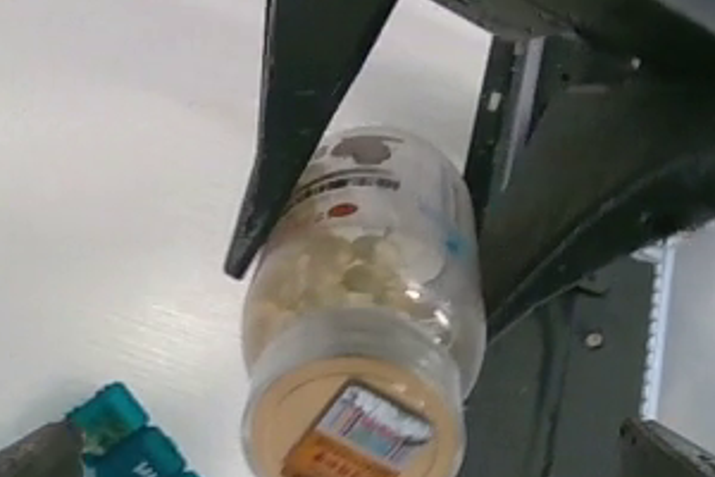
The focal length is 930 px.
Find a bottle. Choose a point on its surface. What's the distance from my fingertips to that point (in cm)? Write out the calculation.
Where the fingertips would meet: at (349, 440), depth ≈ 14.9 cm
Bottle: at (365, 311), depth ≈ 17.3 cm
Ahead = object depth - fingertip depth = 17.3 - 14.9 = 2.4 cm
Right of the fingertips ≈ 0.3 cm
Down from the fingertips ≈ -2.1 cm
Total distance = √(ahead² + right² + down²) = √(2.4² + 0.3² + (-2.1)²) = 3.2 cm
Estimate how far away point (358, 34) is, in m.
0.162
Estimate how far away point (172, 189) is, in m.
0.534
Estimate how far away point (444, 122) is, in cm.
60.8
